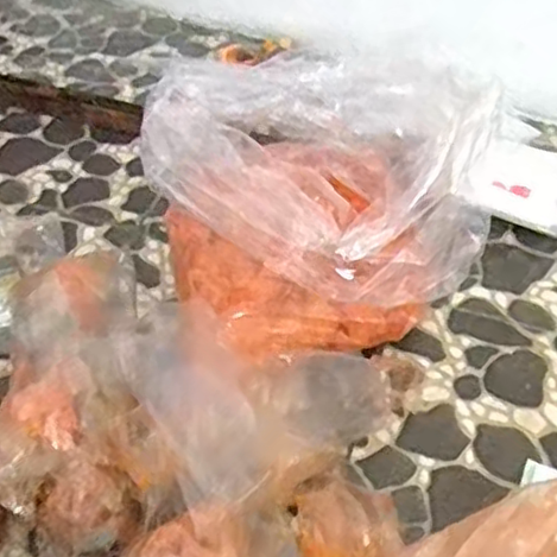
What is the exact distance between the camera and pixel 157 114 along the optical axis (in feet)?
2.741

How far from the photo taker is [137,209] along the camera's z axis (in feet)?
3.749

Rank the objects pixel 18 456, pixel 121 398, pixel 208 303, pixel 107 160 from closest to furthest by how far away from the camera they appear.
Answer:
pixel 18 456
pixel 121 398
pixel 208 303
pixel 107 160

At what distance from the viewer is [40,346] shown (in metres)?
0.822

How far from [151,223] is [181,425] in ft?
1.507

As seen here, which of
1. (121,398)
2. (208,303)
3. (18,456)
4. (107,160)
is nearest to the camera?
(18,456)

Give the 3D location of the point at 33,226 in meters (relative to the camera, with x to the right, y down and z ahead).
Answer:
(-0.348, -0.074, 1.057)

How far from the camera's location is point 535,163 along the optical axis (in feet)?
3.552

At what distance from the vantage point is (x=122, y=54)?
140.4 cm

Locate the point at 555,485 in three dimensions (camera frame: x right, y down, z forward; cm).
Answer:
(21.6, 16.1, 59.4)

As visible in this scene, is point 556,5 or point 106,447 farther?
point 556,5

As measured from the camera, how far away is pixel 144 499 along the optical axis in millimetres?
738

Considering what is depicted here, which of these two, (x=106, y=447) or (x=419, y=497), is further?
(x=419, y=497)

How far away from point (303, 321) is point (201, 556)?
322 mm

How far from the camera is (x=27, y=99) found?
1.284m

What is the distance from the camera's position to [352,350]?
91.7cm

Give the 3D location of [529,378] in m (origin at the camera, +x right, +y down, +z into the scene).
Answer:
(0.309, 0.123, 0.941)

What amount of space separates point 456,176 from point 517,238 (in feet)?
1.246

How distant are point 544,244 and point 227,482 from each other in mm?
641

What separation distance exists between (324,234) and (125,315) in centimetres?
30.4

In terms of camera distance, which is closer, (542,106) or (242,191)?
(242,191)

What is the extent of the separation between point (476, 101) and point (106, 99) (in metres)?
0.734

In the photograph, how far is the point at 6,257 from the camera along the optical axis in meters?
1.039
